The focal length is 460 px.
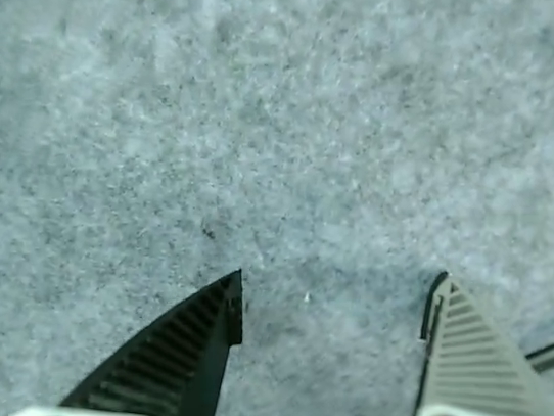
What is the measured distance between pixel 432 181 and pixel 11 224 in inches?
4.87

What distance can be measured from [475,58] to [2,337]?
16.6cm

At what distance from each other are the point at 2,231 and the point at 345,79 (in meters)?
0.112

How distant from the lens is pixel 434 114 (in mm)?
120

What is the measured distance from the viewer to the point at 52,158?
131mm

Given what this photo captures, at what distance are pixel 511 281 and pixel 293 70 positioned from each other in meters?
0.084

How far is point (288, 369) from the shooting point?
150mm

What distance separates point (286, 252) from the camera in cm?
13.6

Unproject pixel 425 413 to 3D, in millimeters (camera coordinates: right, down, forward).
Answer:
(24, 33, 77)

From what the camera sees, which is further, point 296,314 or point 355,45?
point 296,314

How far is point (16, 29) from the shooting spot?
0.119 m

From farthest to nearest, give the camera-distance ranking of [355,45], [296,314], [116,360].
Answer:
[296,314]
[355,45]
[116,360]

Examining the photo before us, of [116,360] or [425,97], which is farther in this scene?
[425,97]

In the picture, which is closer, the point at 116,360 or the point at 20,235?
the point at 116,360

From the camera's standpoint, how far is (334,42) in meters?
0.115

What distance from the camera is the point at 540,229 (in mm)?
128

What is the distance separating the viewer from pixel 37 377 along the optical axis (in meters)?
0.159

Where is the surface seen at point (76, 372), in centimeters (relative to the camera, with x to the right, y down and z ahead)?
(-6.9, 5.6, 15.7)

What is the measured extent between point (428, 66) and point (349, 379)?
96 millimetres

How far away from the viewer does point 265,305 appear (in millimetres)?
143

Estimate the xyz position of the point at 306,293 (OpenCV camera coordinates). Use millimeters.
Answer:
(9, 26, 140)

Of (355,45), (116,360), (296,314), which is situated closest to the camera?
(116,360)

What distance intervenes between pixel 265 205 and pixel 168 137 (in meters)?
0.033
